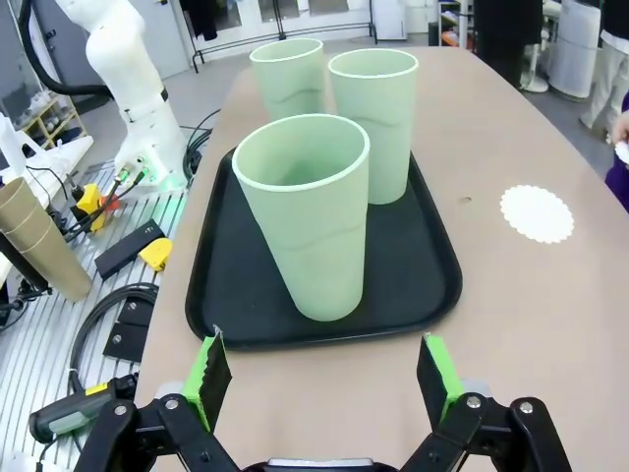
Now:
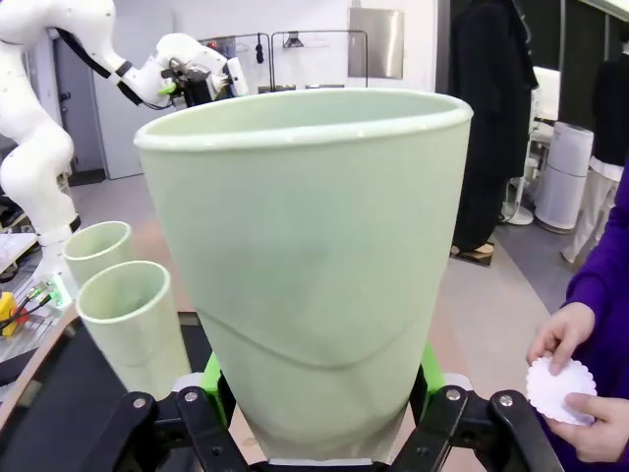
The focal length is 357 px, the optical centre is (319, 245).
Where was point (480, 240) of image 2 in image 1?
hidden
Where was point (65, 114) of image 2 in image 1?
[53, 52]
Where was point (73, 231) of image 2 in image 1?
[164, 100]
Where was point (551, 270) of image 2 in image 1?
[570, 134]
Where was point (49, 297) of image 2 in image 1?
[142, 174]
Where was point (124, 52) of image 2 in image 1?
out of view
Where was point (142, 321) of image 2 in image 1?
[413, 76]
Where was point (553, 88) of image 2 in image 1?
out of view
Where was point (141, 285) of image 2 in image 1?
[364, 70]
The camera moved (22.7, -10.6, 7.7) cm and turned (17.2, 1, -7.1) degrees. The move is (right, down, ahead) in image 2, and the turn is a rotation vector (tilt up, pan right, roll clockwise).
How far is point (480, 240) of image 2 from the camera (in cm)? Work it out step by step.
In image 1: hidden, so can't triangulate
Depth ≈ 209.6 cm
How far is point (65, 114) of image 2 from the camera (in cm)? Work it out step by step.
In image 1: (53, 52)
Lens distortion: too large to triangulate
Depth ≈ 377.8 cm
